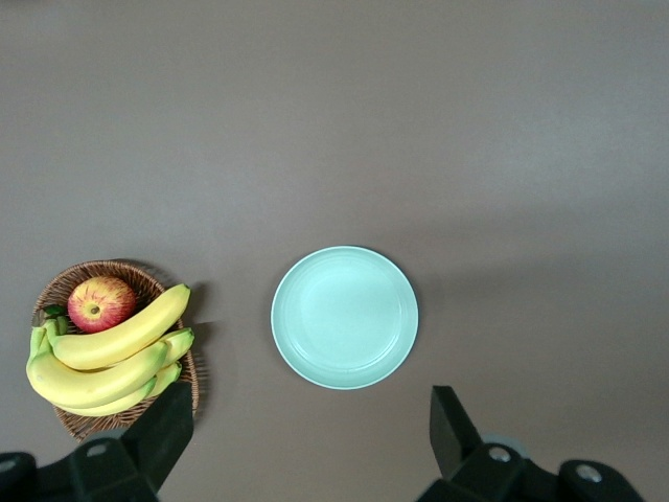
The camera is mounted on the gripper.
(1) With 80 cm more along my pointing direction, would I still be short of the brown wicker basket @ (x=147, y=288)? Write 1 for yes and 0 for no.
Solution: 0
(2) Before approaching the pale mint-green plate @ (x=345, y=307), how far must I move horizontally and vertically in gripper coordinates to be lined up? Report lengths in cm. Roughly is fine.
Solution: 2 cm right; 5 cm down
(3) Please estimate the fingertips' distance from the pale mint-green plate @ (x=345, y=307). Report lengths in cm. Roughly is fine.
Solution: 40 cm
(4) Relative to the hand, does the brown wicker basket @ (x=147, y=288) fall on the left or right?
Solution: left
